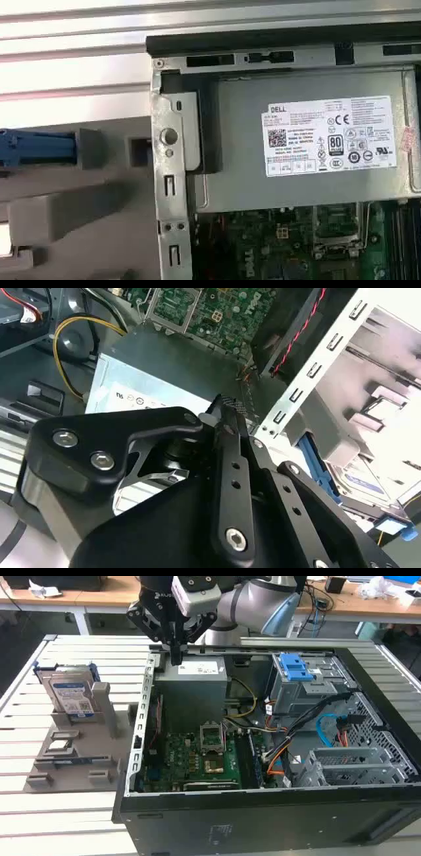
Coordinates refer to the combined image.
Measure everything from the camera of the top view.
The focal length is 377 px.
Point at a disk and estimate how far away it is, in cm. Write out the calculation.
Location: (14, 148)
Edge pixels: (17, 129), (17, 165)
Apparent size = 165 - 129 = 36 px
Real size ≈ 2.4 cm
Depth = focal length * real size / apparent size = 377 * 2.4 / 36 = 25.1 cm
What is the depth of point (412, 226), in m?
0.350
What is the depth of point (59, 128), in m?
0.375
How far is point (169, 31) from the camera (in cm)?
38.2
